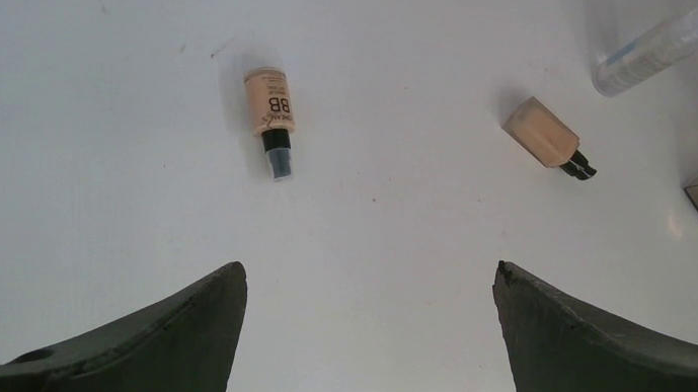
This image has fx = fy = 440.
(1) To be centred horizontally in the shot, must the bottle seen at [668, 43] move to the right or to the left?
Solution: left
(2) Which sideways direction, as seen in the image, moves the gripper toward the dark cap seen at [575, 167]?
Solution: right
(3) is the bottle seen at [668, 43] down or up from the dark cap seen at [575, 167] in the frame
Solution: up
